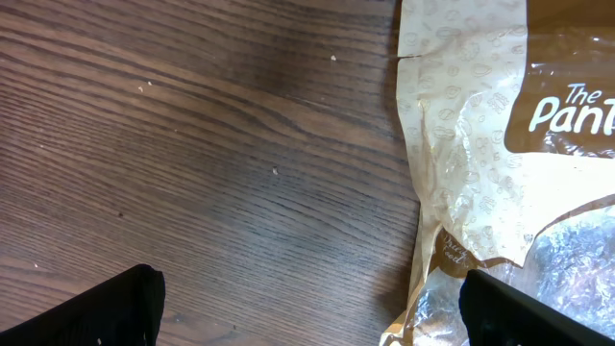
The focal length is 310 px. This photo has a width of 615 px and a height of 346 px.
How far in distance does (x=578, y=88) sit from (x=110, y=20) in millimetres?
199

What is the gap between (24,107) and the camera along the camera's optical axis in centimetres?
17.2

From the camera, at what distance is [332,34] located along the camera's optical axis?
13.6 centimetres

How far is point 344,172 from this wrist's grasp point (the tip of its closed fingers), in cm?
7.5

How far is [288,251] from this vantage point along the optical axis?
0.595 feet

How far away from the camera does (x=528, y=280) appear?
133 millimetres

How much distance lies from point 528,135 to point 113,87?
0.191 meters

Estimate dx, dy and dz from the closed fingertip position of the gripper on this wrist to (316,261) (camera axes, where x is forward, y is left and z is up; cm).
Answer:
(8.6, -0.6, -1.7)

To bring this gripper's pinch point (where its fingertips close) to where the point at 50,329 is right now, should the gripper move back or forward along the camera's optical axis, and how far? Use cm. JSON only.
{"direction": "back", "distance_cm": 3.7}

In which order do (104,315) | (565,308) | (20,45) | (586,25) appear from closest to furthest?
(104,315) < (586,25) < (565,308) < (20,45)

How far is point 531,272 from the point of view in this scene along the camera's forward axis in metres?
0.133

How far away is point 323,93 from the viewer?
0.479 feet

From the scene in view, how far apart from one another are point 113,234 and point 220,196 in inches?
3.23

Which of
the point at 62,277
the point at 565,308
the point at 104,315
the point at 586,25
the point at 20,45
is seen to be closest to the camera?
the point at 104,315

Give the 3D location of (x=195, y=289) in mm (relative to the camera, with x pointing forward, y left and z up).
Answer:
(203, 74, -76)

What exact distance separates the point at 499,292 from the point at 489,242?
0.058 metres

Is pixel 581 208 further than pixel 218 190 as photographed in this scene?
No

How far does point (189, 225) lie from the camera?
7.28 inches

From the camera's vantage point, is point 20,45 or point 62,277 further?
point 62,277

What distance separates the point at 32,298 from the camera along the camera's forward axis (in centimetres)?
23.1

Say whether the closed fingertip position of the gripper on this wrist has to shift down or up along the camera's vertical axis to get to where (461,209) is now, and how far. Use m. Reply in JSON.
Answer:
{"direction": "up", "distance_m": 0.019}

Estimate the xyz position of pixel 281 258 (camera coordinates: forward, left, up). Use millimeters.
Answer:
(184, 16, -49)

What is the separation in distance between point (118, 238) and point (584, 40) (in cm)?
25.0

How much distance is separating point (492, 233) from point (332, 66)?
9.8cm

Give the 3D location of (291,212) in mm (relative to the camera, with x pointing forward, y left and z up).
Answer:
(172, 9, -21)

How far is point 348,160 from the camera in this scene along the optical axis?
156 millimetres
